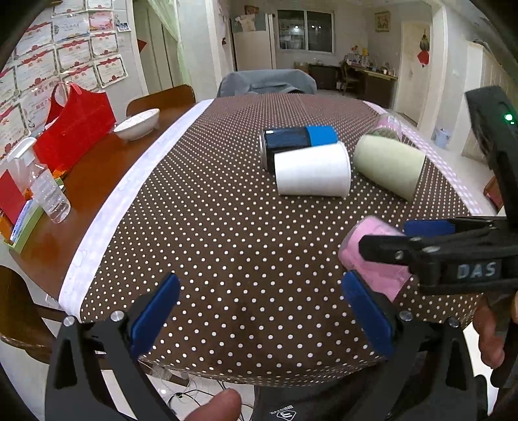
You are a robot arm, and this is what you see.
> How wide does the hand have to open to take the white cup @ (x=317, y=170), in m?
Best guess: 0.057 m.
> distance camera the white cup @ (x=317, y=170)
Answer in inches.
That's 8.2 in.
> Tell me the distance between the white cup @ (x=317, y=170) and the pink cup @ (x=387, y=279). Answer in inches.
Best guess: 5.3 in.
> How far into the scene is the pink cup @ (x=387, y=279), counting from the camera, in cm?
The pink cup @ (x=387, y=279) sits about 12.1 cm away.
